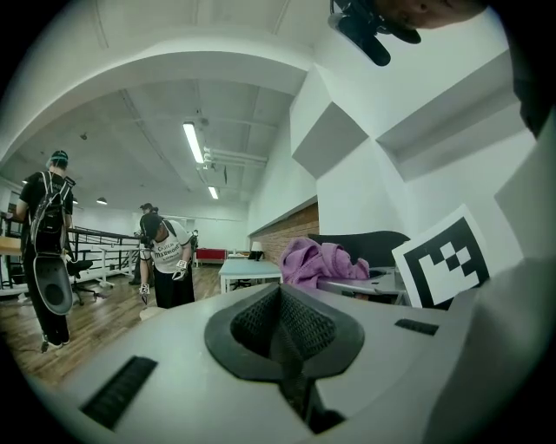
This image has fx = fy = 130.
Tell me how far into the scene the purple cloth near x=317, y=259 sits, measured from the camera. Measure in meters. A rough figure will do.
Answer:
0.18 meters
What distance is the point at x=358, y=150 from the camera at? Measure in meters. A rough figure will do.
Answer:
0.48 meters
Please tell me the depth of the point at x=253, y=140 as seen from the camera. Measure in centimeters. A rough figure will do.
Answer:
239 centimeters
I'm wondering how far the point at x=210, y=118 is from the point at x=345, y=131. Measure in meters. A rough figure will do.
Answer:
2.41 meters
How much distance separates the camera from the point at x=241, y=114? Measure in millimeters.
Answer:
1847 millimeters
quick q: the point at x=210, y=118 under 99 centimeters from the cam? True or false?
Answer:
false
